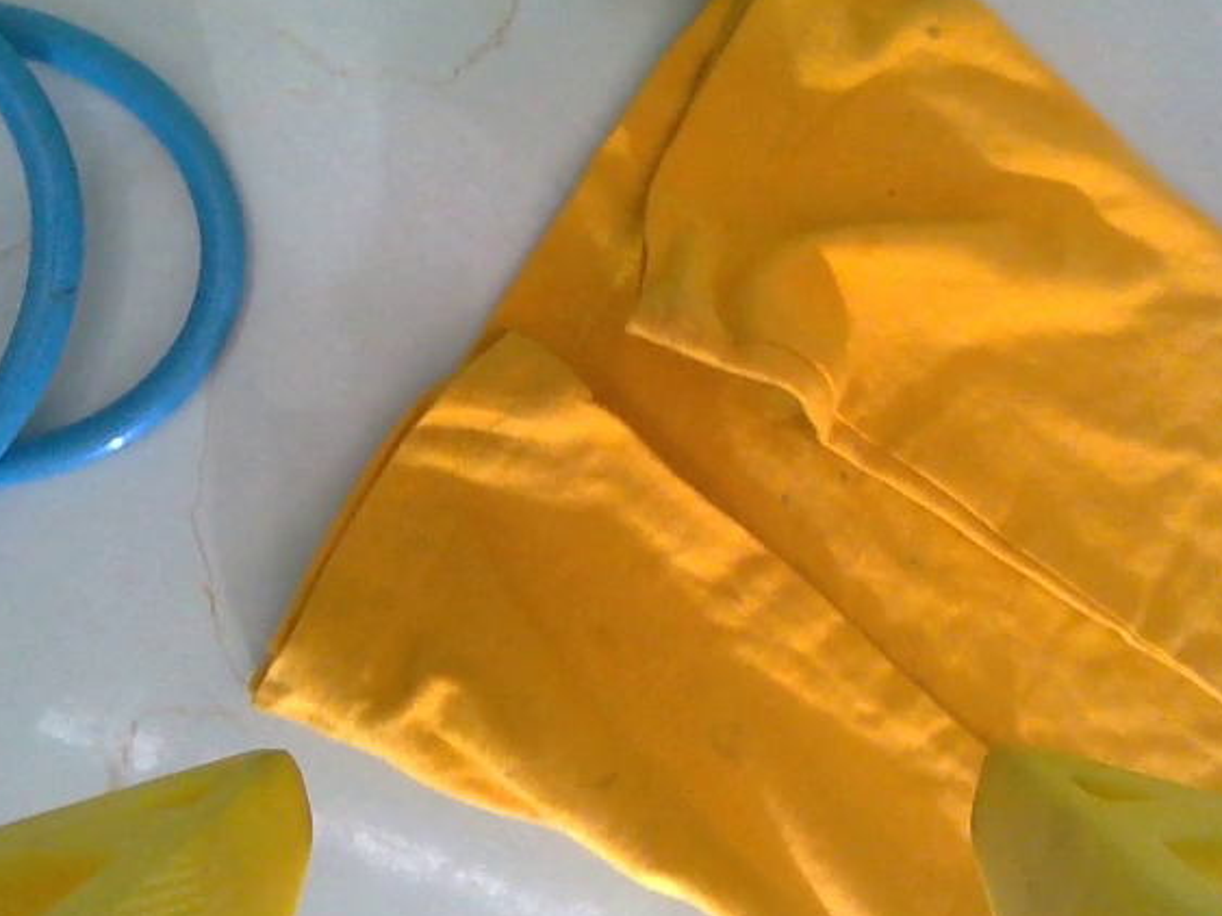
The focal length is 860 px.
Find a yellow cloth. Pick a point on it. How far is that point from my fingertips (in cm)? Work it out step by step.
Where the fingertips would meet: pixel (640, 794), depth ≈ 9.4 cm
Yellow cloth: pixel (873, 446), depth ≈ 21.7 cm
Ahead = object depth − fingertip depth = 21.7 − 9.4 = 12.3 cm
Right of the fingertips ≈ 6.1 cm
Down from the fingertips ≈ -4.3 cm
Distance = √(ahead² + right² + down²) = √(12.3² + 6.1² + (-4.3)²) = 14.4 cm
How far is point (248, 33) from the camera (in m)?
0.169
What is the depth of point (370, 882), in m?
0.207
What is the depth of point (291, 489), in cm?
18.7
